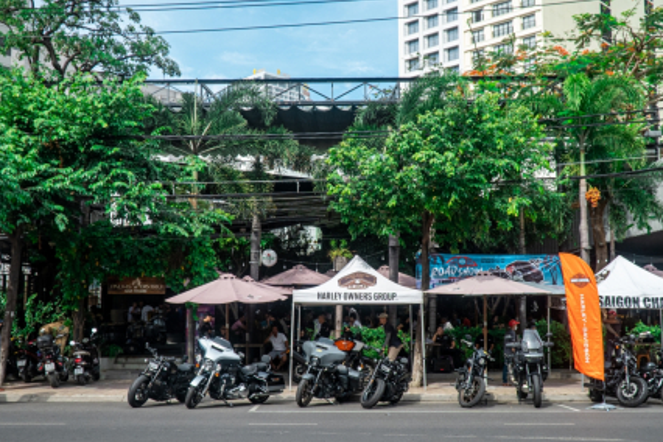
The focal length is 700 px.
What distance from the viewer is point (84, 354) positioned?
17.1 m

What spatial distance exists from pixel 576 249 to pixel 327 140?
10570mm

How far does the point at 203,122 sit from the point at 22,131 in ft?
23.9

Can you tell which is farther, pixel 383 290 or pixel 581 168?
pixel 581 168

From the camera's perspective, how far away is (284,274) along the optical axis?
23503 mm

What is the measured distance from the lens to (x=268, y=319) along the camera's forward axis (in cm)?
2223

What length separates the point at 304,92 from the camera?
27241mm

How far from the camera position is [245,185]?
23.0 metres

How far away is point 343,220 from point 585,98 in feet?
24.5

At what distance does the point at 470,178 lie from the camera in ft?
50.5

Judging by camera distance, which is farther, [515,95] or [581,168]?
[515,95]

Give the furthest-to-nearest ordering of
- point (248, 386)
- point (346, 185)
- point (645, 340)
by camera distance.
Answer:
point (645, 340)
point (346, 185)
point (248, 386)

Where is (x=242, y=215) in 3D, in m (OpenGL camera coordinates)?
(-2.92, 0.18, -22.93)

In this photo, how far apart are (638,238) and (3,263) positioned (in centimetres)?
2357

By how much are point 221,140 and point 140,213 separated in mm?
6286

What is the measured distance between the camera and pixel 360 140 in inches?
751

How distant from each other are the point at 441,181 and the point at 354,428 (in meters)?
6.65

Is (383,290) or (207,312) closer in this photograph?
(383,290)

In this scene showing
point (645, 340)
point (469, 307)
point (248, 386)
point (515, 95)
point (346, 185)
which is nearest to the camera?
point (248, 386)

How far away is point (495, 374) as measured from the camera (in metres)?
19.4

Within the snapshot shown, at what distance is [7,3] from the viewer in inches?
843

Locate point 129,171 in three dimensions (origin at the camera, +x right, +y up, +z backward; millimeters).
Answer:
(-4574, 1114, -15905)

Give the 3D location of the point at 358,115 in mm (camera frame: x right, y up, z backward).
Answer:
(919, 3553, -23759)
